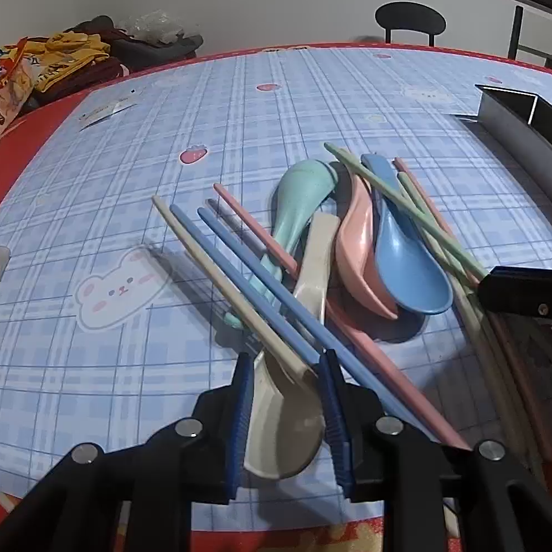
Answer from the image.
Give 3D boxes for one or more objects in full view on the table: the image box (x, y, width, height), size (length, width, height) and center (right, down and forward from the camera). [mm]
pink spoon: [335, 173, 63, 147], [85, 25, 21], [42, -13, 175] mm

